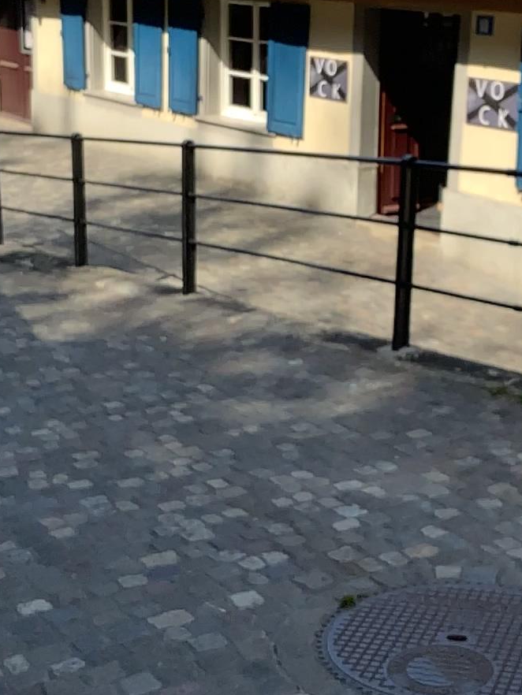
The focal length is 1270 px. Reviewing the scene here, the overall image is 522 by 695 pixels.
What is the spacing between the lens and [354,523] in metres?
4.23

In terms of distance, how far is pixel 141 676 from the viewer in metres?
3.24

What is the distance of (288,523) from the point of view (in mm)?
4262

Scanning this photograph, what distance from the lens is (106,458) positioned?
501 cm
